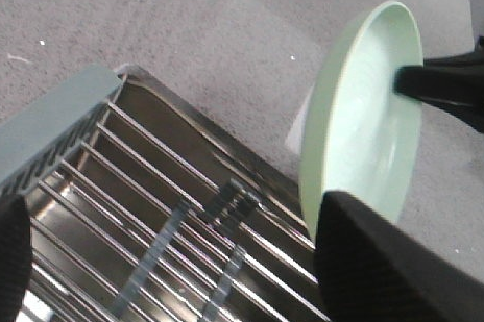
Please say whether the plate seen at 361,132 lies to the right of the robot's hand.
Yes.

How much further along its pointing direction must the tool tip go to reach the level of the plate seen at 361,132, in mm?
243

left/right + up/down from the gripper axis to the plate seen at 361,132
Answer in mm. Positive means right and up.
140, -90

